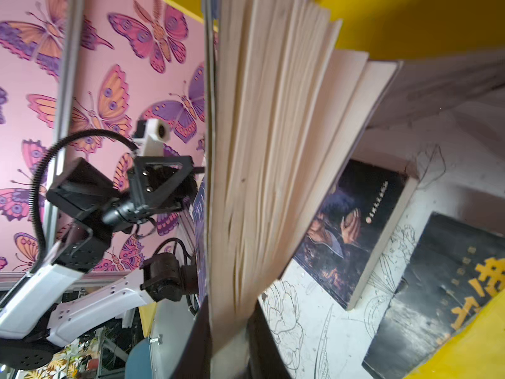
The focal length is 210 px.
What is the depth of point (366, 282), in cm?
23.0
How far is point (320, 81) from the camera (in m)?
0.071
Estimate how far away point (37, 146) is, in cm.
57.0
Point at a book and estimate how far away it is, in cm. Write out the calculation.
Pixel: (357, 217)
Edges: (321, 286), (382, 168)
Apparent size = √((382 − 321)² + (286 − 168)²) = 133 px
Actual size ≈ 14.5 cm
Distance from the camera = focal length × actual size / apparent size = 210 × 14.5 / 133 = 22.9 cm
